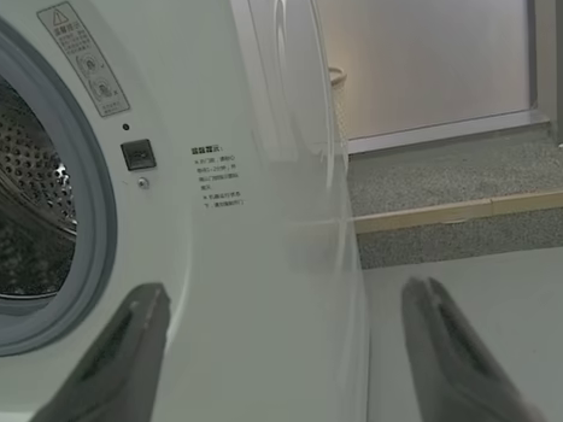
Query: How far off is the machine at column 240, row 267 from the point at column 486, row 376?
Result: Estimated: 0.367 meters.
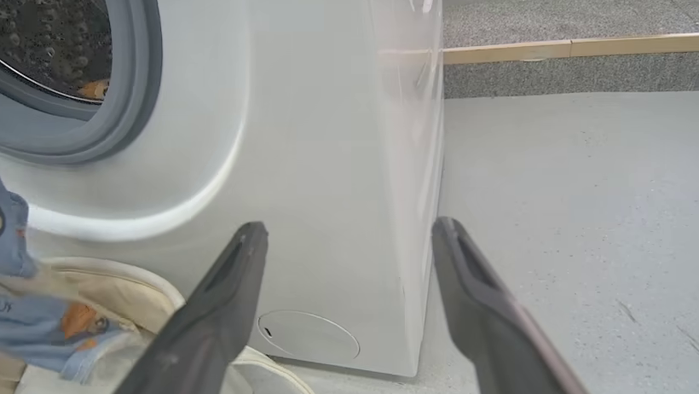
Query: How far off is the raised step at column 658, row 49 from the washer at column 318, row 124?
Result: Estimated: 0.817 meters.
